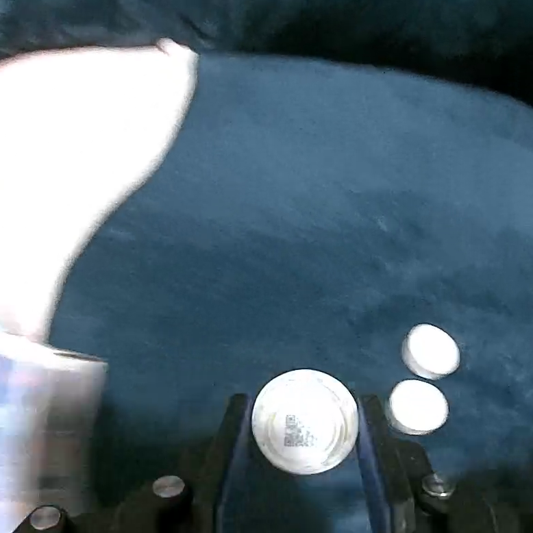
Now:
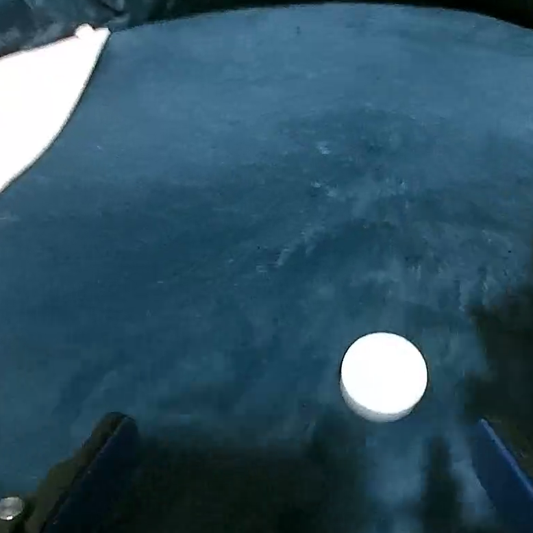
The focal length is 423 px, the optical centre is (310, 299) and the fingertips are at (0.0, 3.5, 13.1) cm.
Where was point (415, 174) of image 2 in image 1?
[448, 259]
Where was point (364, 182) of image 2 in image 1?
[411, 261]
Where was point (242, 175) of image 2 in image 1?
[319, 236]
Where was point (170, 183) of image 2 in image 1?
[260, 230]
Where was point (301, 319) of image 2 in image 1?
[363, 363]
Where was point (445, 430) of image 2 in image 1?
[445, 451]
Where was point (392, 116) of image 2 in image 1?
[435, 201]
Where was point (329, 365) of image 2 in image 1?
[381, 397]
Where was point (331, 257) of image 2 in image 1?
[386, 321]
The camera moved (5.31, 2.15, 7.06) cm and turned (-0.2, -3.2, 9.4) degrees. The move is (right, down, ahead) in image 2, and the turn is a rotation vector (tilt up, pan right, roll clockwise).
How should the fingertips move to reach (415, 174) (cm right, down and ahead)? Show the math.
Match in image 1: (448, 259)
Lens distortion: too large to triangulate
Estimated depth ≈ 22.5 cm
Right of the camera ≈ 5.9 cm
Down from the camera ≈ -7.0 cm
From the fingertips = (right, down, depth) - fingertips = (5.9, -7.0, 22.5) - (0.0, 3.5, 13.1) = (5.9, -10.5, 9.4) cm
Would the fingertips close on that exact spot? no
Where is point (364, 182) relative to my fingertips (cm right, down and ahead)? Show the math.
Match in image 1: (411, 261)
Lens distortion: small
With the camera's turn undone = (411, 261) rotated by (0.2, 3.2, -9.4) degrees = (428, 241)
Parallax in x = 428 - 364 = 64 px
Pixels from centre = 428 - 310 = 118 px
Depth = (focal length · move right - pixels from centre · move ahead) / parallax = (423 · 5.31 - 118 · 7.06) / 64 = (2246.13 - 833.08) / 64 = 1413.05 / 64 = 22.1 cm
Right of the camera ≈ 2.9 cm
Down from the camera ≈ -6.3 cm
From the fingertips = (right, down, depth) - fingertips = (2.9, -6.3, 22.1) - (0.0, 3.5, 13.1) = (2.9, -9.8, 9.0) cm
Would the fingertips close on that exact spot? no
